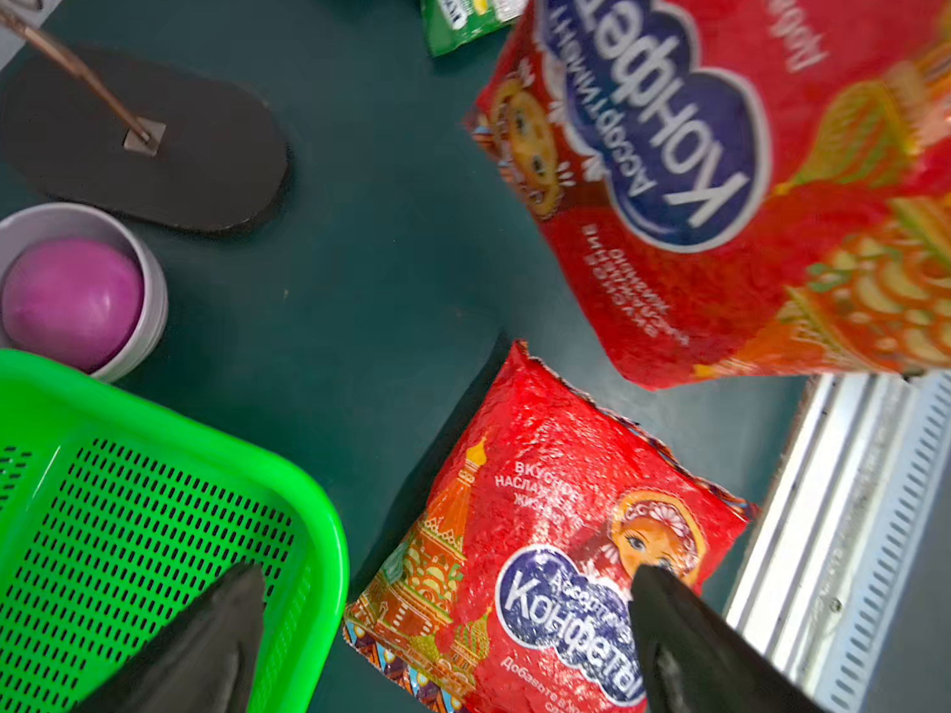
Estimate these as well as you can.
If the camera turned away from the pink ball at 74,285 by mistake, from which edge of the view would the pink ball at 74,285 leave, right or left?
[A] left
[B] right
[A] left
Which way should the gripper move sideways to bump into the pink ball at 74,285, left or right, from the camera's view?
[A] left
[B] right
[A] left
